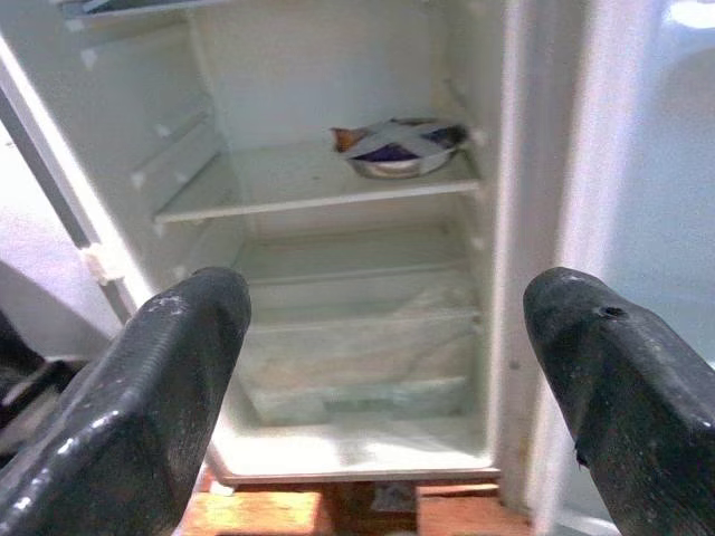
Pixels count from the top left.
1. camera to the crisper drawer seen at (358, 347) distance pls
63.9 centimeters
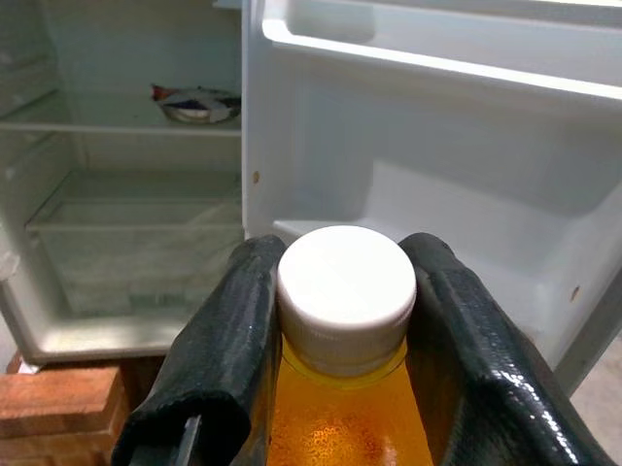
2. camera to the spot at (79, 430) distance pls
70.7 centimeters
